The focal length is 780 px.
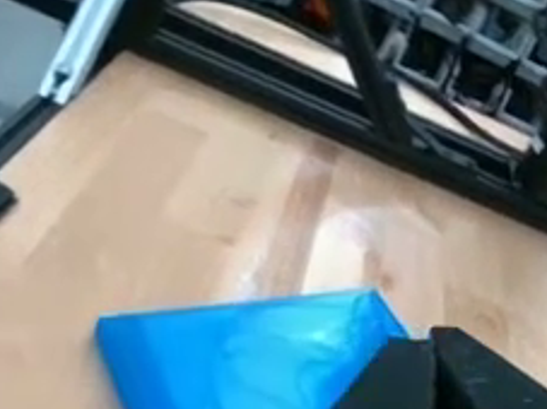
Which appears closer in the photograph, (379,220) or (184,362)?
(184,362)

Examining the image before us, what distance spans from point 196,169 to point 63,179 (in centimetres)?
9.0

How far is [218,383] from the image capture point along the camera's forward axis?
351 millimetres

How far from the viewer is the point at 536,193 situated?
62.1cm

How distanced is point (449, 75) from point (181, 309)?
1898mm

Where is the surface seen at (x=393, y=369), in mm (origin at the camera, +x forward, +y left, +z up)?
(87, -14, -19)

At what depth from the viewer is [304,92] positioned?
2.069 ft

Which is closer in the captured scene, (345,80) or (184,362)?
(184,362)

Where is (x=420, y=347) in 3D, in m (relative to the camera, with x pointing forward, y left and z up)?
(0.095, -0.018, -0.018)

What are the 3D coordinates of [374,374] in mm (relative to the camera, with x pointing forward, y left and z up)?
(87, -11, -19)

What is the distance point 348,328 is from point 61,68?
0.866ft

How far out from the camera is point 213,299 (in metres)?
0.43

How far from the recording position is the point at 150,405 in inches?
13.31

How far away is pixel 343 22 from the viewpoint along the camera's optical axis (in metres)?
0.58

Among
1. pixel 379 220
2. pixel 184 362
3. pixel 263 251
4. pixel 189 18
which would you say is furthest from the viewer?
pixel 189 18

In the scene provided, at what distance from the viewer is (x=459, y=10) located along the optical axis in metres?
2.11

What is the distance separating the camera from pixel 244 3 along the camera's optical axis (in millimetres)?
733

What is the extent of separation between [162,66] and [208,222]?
0.18 meters

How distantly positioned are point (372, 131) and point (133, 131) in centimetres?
18.9

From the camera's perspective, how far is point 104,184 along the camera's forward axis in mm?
476

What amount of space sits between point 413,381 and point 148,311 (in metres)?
0.31

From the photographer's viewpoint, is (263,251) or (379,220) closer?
(263,251)

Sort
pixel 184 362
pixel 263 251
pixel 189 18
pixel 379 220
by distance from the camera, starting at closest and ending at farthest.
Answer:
pixel 184 362 → pixel 263 251 → pixel 379 220 → pixel 189 18
